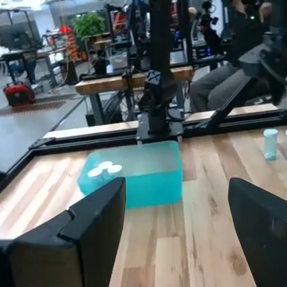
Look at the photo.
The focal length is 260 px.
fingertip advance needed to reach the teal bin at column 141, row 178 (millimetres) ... 302
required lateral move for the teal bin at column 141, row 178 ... left
